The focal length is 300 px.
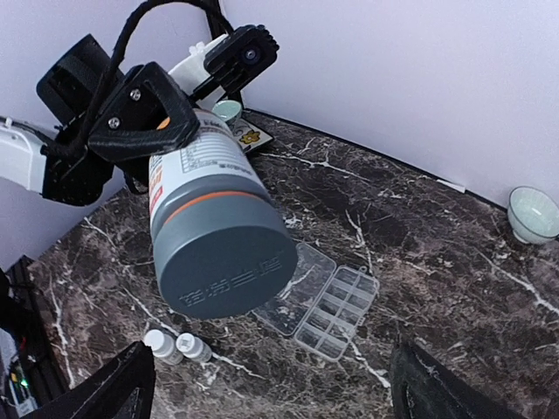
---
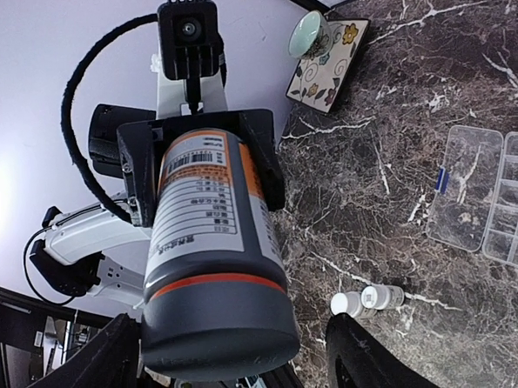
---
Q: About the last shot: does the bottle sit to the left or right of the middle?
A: right
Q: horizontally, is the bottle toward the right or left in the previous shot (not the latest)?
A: left
